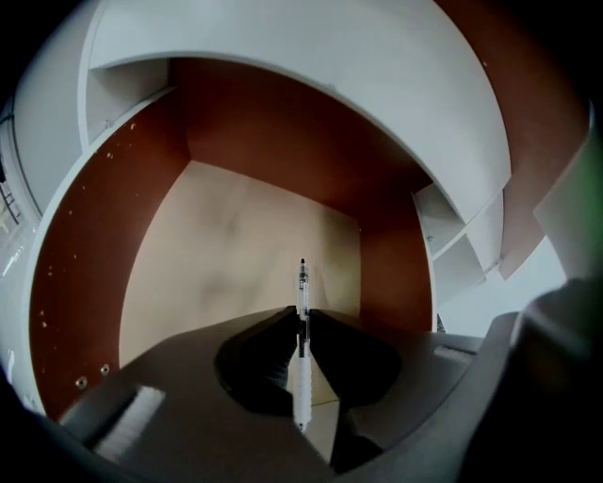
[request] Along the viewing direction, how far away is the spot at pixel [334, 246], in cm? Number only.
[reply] 19.6
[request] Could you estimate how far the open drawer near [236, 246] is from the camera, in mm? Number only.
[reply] 139
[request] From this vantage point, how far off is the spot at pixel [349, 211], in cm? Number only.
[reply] 22.3
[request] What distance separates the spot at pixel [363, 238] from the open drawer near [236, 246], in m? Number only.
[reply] 0.187
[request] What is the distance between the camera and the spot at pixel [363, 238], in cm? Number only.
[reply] 22.1
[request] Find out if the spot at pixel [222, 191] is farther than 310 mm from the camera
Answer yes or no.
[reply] no
